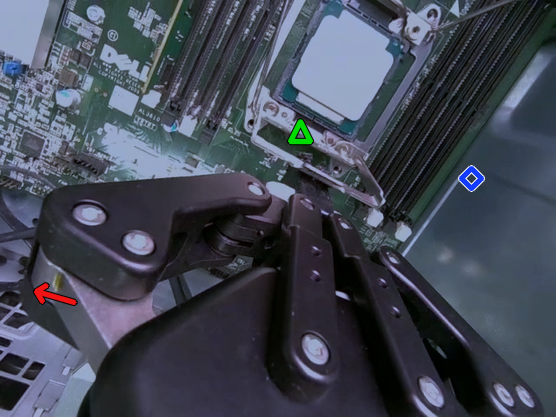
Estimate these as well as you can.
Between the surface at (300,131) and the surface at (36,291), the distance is 0.145 metres.
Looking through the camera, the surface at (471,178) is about 0.193 metres away.
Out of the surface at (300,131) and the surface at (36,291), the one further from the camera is the surface at (300,131).
